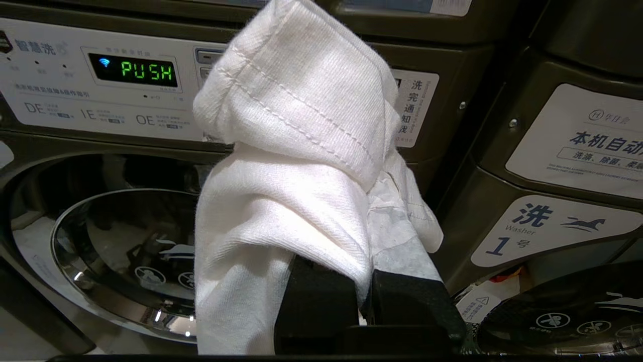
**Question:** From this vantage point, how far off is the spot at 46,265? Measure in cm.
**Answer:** Somewhere near 52.5 centimeters.

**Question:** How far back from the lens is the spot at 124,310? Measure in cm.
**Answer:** Roughly 62.6 centimeters.

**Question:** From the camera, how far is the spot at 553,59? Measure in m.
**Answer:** 0.281 meters or so.

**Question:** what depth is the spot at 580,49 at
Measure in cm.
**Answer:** About 26.5 centimeters from the camera.

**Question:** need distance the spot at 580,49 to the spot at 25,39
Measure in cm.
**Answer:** It comes to 45.1 centimeters.

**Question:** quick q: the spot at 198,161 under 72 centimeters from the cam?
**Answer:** yep

